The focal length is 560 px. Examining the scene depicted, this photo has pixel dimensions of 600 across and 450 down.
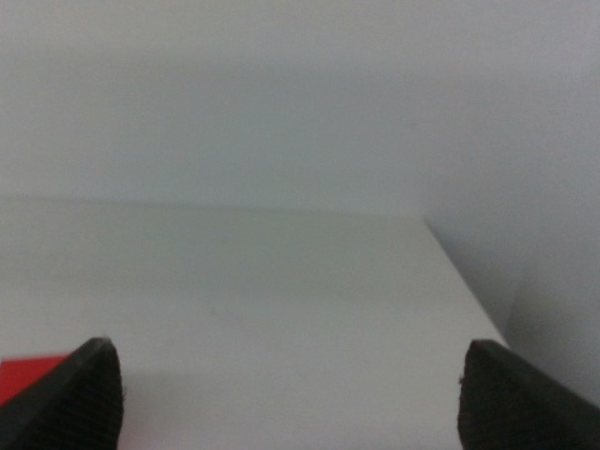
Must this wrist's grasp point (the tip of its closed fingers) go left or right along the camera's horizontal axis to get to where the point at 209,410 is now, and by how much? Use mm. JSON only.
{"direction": "left", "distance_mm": 58}

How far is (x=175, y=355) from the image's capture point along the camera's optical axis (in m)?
0.404

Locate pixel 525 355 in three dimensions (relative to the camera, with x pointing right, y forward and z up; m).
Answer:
(0.279, 0.723, -0.162)

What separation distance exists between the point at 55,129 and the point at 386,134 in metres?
0.370

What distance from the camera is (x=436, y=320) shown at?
19.22 inches

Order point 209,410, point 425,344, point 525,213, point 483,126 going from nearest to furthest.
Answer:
point 209,410 → point 425,344 → point 483,126 → point 525,213

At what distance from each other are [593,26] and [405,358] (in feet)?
1.372

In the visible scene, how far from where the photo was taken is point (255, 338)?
1.423 feet

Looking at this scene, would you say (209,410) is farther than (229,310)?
No

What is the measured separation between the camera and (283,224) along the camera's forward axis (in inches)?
24.12

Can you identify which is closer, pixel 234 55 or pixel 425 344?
pixel 425 344

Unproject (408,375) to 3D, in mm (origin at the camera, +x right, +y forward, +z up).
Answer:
(78, 418, -109)

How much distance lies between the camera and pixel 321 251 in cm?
57.1

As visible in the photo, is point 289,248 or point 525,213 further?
point 525,213

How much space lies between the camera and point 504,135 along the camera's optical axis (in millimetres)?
657

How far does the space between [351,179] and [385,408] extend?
0.332 metres

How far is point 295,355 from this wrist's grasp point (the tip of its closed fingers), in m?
0.310

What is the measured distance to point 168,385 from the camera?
37.6 cm

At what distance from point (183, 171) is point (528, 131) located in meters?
0.394

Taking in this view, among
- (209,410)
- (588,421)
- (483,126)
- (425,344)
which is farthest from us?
(483,126)

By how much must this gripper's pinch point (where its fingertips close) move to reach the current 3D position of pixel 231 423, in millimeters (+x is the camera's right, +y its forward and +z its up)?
(-42, 236, -93)

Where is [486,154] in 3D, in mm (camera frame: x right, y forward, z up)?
(214, 666, 81)

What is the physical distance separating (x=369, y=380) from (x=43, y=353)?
0.760ft

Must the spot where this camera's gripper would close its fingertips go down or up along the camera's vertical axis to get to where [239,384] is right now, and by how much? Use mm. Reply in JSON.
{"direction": "down", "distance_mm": 78}

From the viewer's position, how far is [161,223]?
0.581m

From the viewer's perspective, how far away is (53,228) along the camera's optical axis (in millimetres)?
544

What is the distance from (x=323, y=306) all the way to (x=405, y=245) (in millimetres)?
158
